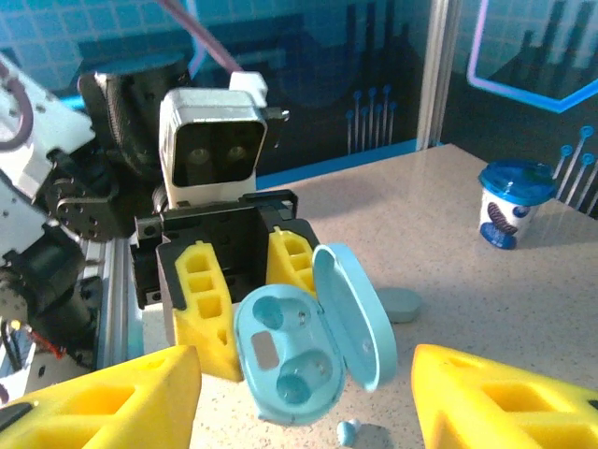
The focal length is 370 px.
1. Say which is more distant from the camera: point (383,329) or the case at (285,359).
case at (285,359)
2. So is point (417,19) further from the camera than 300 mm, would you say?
yes
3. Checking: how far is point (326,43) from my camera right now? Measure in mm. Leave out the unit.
702
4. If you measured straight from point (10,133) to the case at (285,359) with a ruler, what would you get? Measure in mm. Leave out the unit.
252
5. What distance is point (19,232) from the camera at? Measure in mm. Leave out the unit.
359
